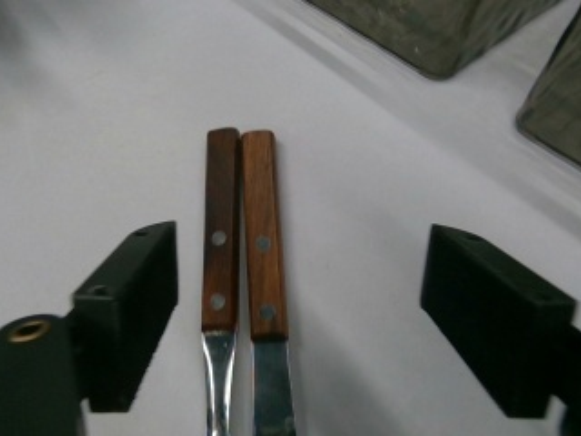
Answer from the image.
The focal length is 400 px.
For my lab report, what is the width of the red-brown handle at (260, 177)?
14 millimetres

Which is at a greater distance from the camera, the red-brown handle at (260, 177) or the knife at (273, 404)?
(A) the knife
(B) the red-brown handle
(B) the red-brown handle

